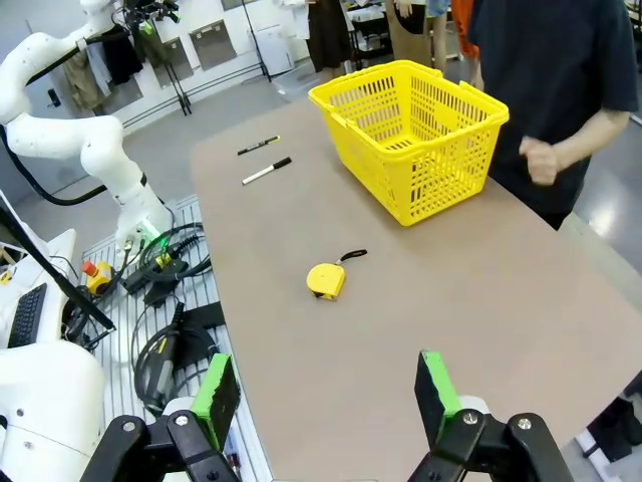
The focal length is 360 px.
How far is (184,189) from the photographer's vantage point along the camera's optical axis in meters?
2.680

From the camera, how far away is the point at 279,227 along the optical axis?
741 mm

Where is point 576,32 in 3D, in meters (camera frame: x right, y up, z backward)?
(0.482, 0.410, -0.478)

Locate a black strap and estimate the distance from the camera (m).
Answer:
(353,254), 0.632 m

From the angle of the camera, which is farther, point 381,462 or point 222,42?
point 222,42

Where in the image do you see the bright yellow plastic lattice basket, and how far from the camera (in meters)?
(431, 185), 0.581 meters

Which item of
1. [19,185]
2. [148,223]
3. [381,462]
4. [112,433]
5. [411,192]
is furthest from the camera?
[19,185]

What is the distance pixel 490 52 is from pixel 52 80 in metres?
4.109

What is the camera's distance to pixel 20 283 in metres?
0.998

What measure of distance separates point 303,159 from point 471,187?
434 mm

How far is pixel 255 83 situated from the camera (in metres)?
3.977

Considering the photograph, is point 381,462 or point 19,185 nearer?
point 381,462

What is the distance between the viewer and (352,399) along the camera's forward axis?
1.534 feet

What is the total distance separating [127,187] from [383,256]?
2.383 ft

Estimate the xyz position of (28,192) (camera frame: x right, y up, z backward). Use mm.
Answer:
(-3713, 722, -3507)

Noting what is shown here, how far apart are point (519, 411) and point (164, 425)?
0.458 metres

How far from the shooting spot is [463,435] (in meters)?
0.088

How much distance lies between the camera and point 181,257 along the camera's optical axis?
0.975m

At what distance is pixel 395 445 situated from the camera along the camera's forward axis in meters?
0.410
